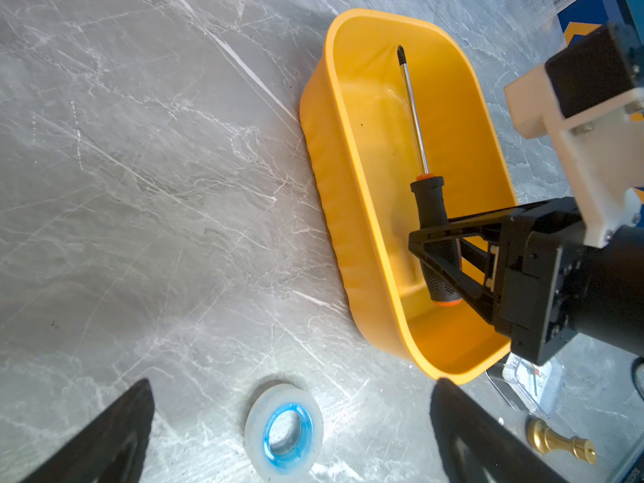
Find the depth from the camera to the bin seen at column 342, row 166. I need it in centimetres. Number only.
19.8
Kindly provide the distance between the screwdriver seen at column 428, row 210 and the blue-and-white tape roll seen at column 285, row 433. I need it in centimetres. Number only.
19.2
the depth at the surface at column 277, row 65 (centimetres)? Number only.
23.3
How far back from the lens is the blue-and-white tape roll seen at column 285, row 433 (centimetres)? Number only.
19.3
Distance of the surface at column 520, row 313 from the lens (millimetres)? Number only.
162
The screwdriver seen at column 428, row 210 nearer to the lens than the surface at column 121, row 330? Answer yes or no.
no
